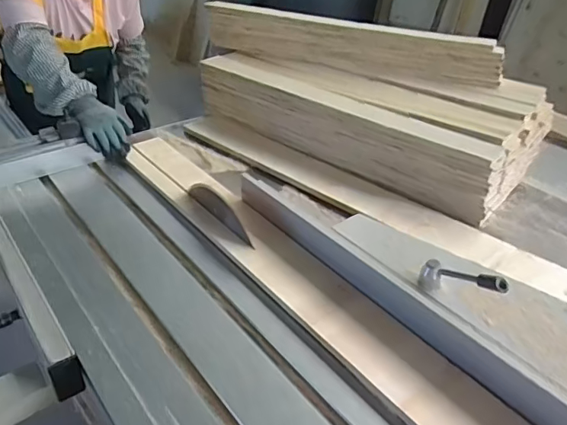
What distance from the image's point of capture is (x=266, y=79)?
116.1cm

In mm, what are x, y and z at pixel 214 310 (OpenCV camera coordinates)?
(-107, 152, 754)

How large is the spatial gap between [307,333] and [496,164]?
48.3 cm

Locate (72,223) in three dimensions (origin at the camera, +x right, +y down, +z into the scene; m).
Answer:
(-0.400, 0.021, 0.915)

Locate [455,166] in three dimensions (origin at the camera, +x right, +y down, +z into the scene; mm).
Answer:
(321, -86, 905)

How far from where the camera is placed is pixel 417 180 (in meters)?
0.97

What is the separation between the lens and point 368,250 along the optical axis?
799mm

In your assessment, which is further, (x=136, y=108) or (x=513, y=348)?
(x=136, y=108)

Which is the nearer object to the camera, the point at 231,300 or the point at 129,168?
the point at 231,300

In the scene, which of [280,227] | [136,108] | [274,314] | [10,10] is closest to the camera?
[274,314]

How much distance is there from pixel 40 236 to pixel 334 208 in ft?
1.81

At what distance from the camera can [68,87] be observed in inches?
41.71

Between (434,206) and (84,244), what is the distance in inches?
26.39

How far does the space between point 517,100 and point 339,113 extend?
39.6 centimetres

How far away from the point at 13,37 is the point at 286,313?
2.974 ft

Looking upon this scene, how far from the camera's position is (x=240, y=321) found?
0.74 m

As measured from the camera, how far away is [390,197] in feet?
3.34

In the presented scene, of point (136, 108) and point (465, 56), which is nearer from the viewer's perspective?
point (465, 56)

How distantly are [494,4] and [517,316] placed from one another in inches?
74.83

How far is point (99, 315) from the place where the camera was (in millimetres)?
732

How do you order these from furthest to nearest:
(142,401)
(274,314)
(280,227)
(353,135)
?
(353,135)
(280,227)
(274,314)
(142,401)

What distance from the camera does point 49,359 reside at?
667 millimetres

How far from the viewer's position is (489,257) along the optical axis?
0.83 m
